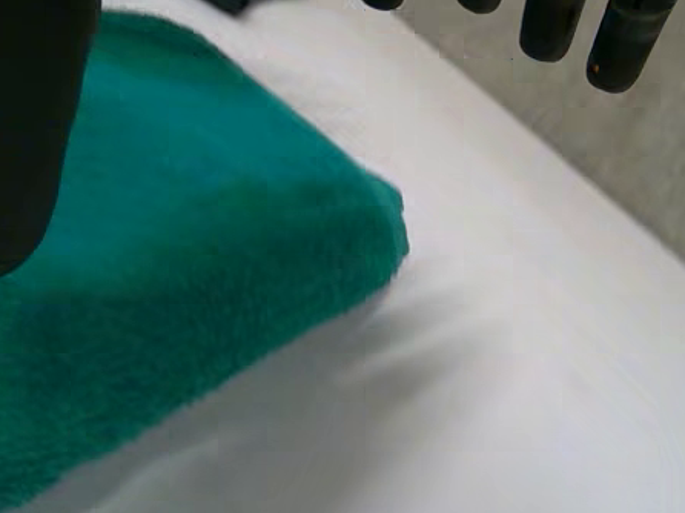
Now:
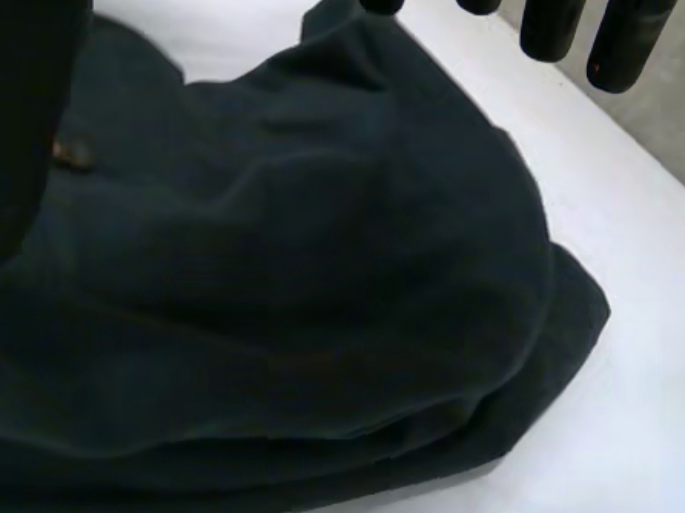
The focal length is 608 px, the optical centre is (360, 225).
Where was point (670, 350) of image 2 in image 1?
[675, 426]
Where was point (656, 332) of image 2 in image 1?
[658, 405]
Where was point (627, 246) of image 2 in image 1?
[605, 300]
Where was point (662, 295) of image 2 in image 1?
[651, 356]
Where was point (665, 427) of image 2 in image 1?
out of view
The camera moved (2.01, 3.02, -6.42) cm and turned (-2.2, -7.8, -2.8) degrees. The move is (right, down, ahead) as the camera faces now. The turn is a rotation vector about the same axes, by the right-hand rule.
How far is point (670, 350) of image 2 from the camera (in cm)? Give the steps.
Same point in image 1: (675, 426)
Lens distortion: small
Without the rotation = (675, 426) rotated by (2.2, 7.8, 2.8) degrees = (773, 434)
Shift in x = 773 - 670 = 103 px
Pixels from centre = 773 - 360 = 413 px
Depth = (focal length * move right - pixels from centre * move ahead) / shift = (608 * 2.01 - 413 * (-6.42)) / 103 = (1222.08 - (-2651.46)) / 103 = 3873.54 / 103 = 37.6 cm
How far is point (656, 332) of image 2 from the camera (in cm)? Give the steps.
Same point in image 1: (658, 405)
Lens distortion: small
Without the rotation = (658, 405) rotated by (2.2, 7.8, 2.8) degrees = (755, 411)
Shift in x = 755 - 656 = 99 px
Pixels from centre = 755 - 360 = 395 px
Depth = (focal length * move right - pixels from centre * move ahead) / shift = (608 * 2.01 - 395 * (-6.42)) / 99 = (1222.08 - (-2535.9)) / 99 = 3757.98 / 99 = 38.0 cm
